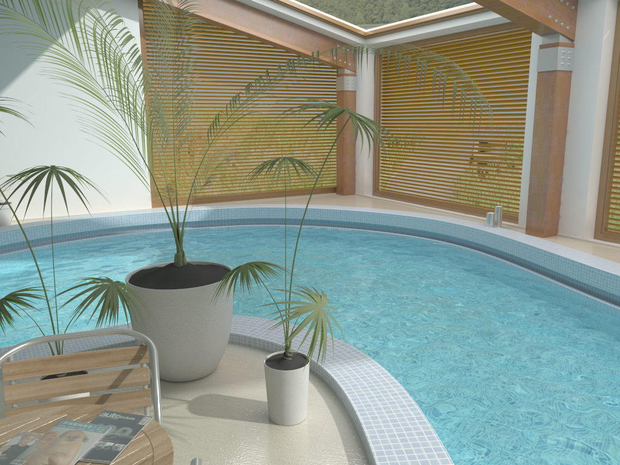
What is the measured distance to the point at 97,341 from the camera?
3.77 meters

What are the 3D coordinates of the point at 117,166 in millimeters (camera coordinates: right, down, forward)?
(-3405, -1160, 9481)

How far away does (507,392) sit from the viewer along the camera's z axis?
3.70m

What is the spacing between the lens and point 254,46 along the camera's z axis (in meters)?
10.8

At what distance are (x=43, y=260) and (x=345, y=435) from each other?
6.04 meters

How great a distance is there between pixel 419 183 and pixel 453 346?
1226 centimetres

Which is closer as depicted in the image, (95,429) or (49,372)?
(95,429)

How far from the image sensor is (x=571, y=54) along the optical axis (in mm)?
6924

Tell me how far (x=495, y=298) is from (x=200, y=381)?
3.50m

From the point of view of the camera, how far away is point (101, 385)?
220 cm

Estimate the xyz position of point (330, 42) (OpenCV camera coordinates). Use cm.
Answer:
(42, -380, 1076)

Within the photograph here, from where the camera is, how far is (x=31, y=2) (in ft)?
27.7

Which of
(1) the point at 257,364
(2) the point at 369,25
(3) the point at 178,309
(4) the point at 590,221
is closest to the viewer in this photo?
(3) the point at 178,309

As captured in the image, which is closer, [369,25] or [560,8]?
[560,8]

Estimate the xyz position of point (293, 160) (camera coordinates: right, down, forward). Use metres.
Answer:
(-0.09, -0.39, 2.89)

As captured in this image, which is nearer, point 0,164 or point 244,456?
point 244,456

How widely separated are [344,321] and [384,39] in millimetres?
7008

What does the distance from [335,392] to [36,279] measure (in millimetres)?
4764

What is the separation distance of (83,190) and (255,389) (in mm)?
7216

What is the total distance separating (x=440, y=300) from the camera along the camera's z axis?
5.61 m

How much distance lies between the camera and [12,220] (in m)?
8.81

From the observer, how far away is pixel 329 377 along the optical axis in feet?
10.7

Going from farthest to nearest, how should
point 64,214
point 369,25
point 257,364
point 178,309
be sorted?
point 369,25
point 64,214
point 257,364
point 178,309
